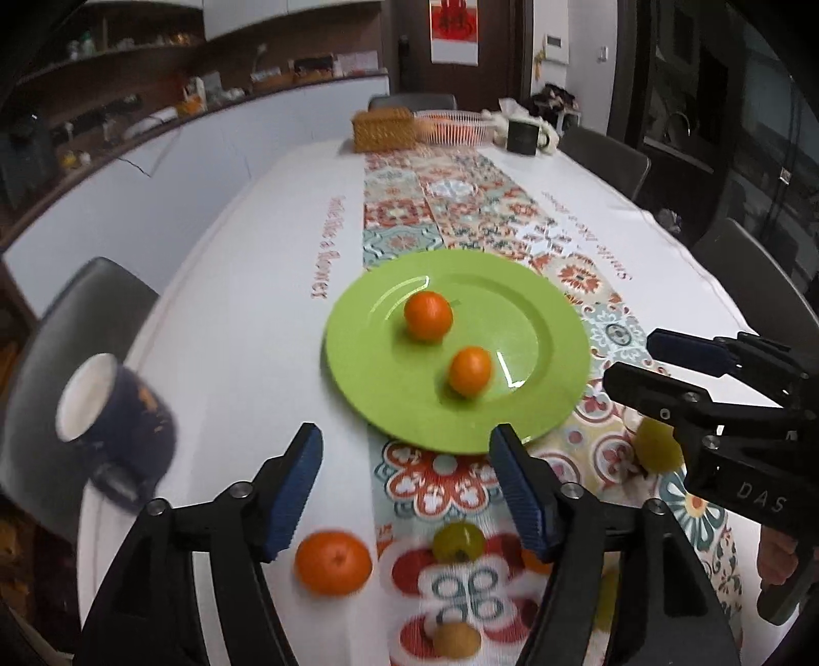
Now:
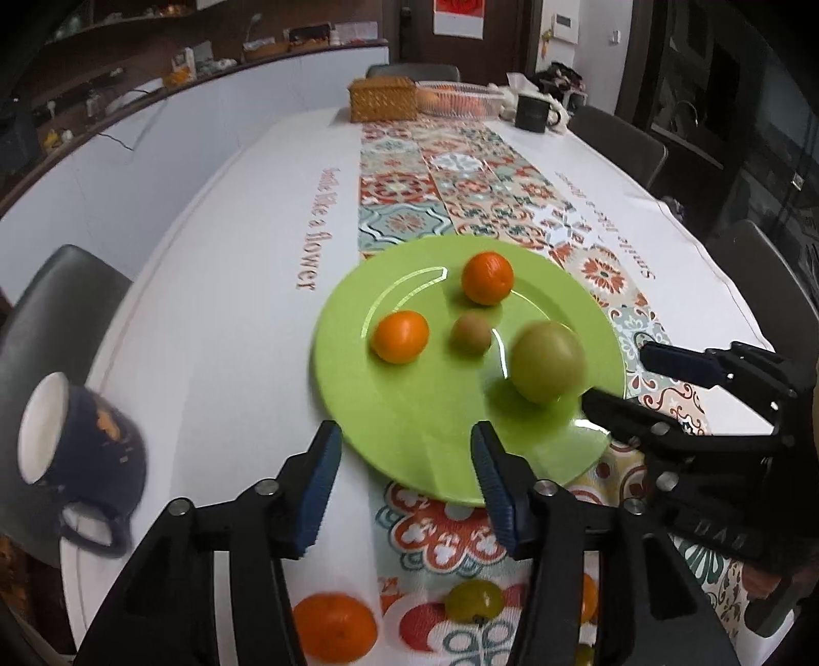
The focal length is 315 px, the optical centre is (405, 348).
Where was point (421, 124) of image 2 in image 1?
[419, 153]
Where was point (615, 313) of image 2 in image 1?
[588, 309]
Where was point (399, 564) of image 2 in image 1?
[393, 511]
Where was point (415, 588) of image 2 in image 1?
[407, 534]
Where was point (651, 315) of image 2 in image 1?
[625, 310]
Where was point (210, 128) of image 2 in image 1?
[221, 158]
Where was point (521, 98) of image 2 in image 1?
[511, 123]
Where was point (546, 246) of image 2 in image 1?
[527, 257]
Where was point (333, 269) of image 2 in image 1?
[341, 281]
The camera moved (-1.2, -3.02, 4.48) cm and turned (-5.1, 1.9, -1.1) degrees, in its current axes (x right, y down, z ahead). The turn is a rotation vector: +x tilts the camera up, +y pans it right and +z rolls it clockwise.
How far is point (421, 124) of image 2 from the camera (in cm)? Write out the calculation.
In image 1: (419, 153)
Lens distortion: too large to triangulate
Estimated depth ≈ 57.1 cm
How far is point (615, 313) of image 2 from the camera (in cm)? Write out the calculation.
In image 1: (588, 309)
Lens distortion: too large to triangulate
Estimated depth ≈ 24.5 cm
